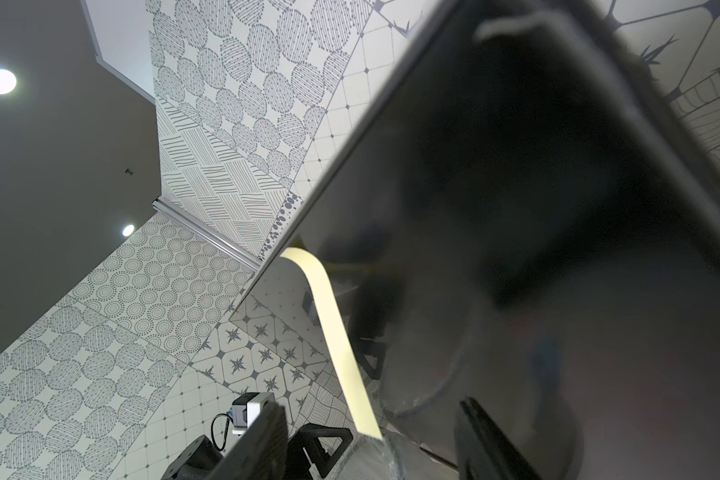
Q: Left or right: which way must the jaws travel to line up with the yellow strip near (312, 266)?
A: Left.
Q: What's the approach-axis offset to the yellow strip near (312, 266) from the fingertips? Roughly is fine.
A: Roughly 4 cm.
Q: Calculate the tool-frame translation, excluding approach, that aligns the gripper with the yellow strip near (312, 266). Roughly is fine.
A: Left by 2 cm and up by 3 cm.
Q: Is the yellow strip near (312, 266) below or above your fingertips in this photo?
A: Above.
